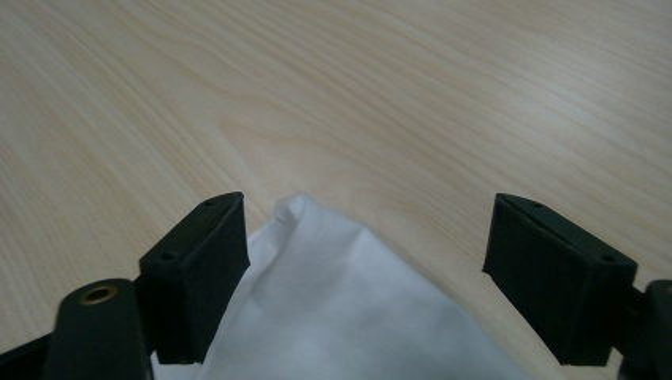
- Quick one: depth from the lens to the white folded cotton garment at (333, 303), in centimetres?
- About 12.3 centimetres from the camera.
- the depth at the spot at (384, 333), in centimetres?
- It's about 11.8 centimetres away.
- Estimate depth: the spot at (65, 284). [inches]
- 5.2 inches from the camera.
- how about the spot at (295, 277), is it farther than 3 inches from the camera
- Yes
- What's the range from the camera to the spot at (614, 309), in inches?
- Around 2.6 inches.
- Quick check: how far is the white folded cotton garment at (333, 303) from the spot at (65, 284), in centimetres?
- About 10.4 centimetres apart.
